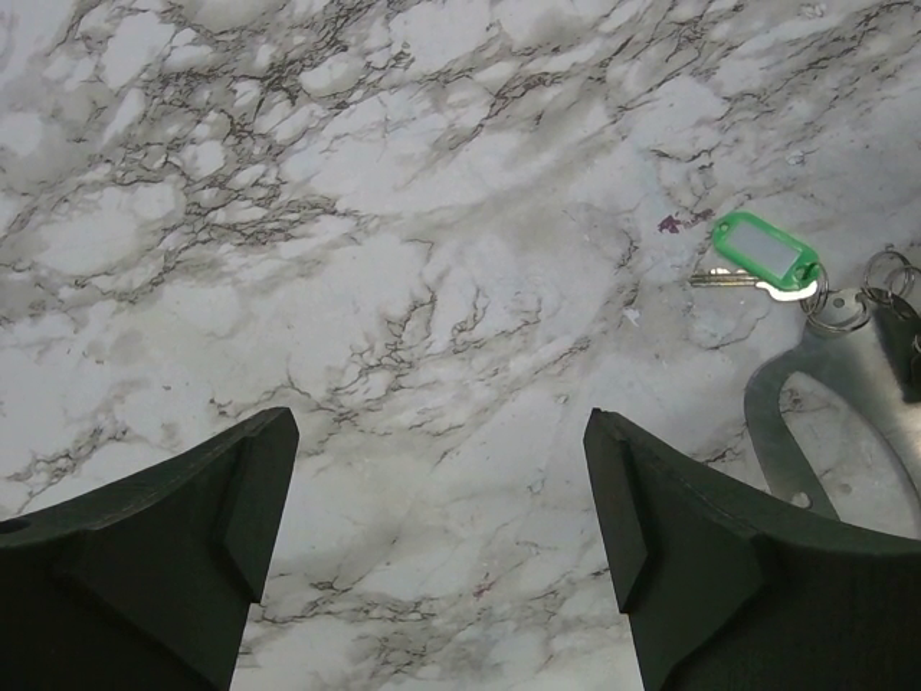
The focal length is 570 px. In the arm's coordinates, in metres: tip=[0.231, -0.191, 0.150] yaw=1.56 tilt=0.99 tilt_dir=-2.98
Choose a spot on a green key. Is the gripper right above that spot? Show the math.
Green key: pixel (769, 252)
Spot straight below the gripper: (521, 414)
Gap right in the image ≈ 0.116 m
Gap up in the image ≈ 0.072 m
Image right, in the arm's axes = (cos(yaw), sin(yaw)) = (cos(1.56), sin(1.56)) = (0.011, 1.000)
Image up, in the arm's axes = (-sin(yaw), cos(yaw)) = (-1.000, 0.011)
Move = gap right × image right + gap up × image up = 0.116 × (0.011, 1.000) + 0.072 × (-1.000, 0.011) = (-0.071, 0.117) m
New position = tip + move = (0.231, -0.191) + (-0.071, 0.117) = (0.160, -0.074) m
Length of the move = √((-0.071)² + 0.117²) = 0.137 m
Lined up (within 0.02 m)? 0.137 ≥ 0.02, so no
